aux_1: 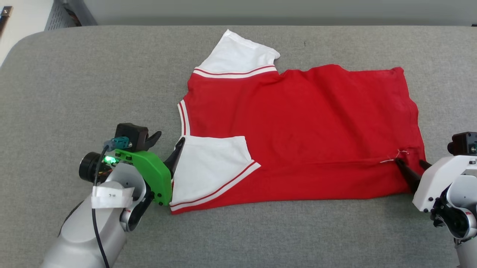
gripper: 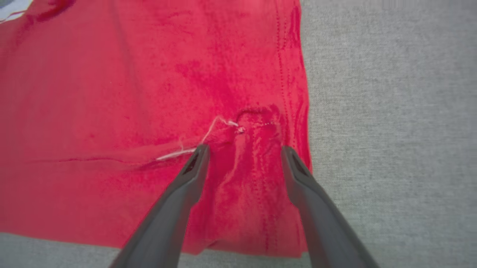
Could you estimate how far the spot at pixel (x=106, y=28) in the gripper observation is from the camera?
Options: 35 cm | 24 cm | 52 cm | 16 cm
16 cm
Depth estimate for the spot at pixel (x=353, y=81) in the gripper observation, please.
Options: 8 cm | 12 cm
12 cm
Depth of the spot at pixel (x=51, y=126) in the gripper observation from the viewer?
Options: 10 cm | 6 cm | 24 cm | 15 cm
15 cm
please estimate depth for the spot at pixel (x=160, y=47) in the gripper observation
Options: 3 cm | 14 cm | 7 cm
14 cm
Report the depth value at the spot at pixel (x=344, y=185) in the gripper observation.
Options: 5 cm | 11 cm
11 cm
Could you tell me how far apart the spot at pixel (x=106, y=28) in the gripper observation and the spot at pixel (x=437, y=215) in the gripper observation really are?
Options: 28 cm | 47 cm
28 cm
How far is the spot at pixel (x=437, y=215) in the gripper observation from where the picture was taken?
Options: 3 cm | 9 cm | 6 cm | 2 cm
9 cm
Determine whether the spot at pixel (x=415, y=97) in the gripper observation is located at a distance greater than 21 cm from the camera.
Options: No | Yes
No
